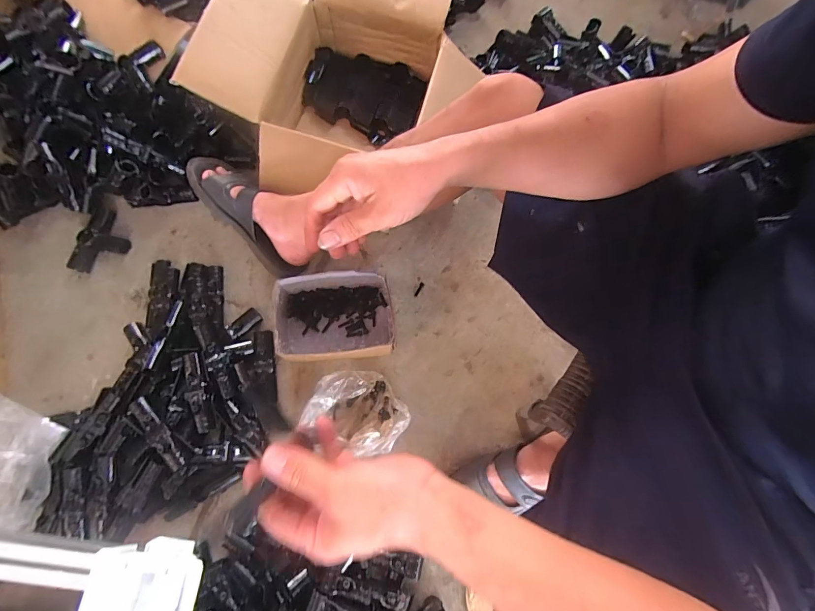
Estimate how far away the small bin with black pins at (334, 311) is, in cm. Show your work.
Opposite edges: (274, 317), (394, 317)
Actual size ≈ 21.5 cm
Apparent size = 394 - 274 = 120 px
Focal length ≈ 380 px
Distance = focal length · actual size / apparent size = 380 · 21.5 / 120 = 68.1 cm
